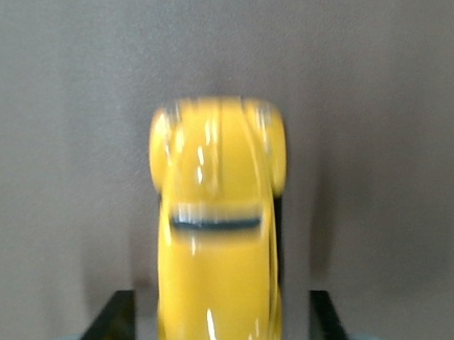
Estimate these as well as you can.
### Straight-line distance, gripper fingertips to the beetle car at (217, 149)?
The Euclidean distance from the gripper fingertips to the beetle car at (217, 149) is 3.1 in.

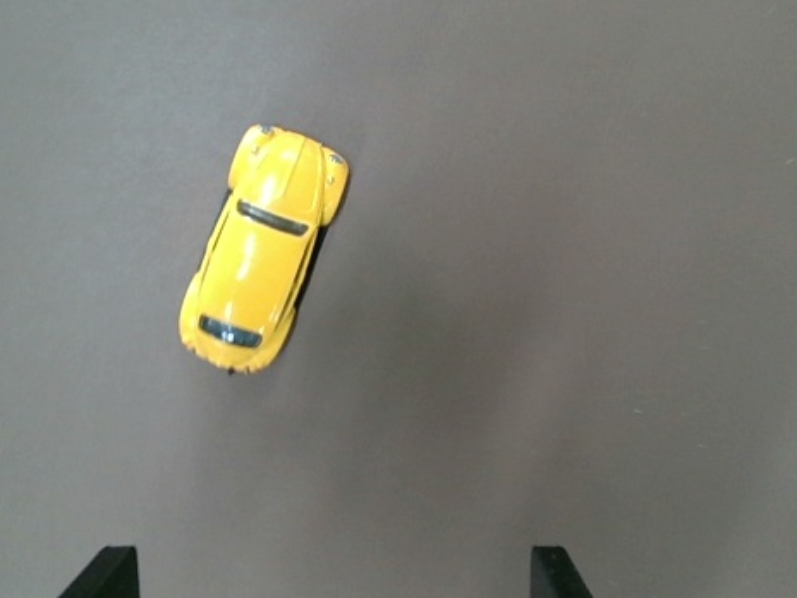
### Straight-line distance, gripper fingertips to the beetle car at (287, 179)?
The Euclidean distance from the gripper fingertips to the beetle car at (287, 179) is 6.2 in.

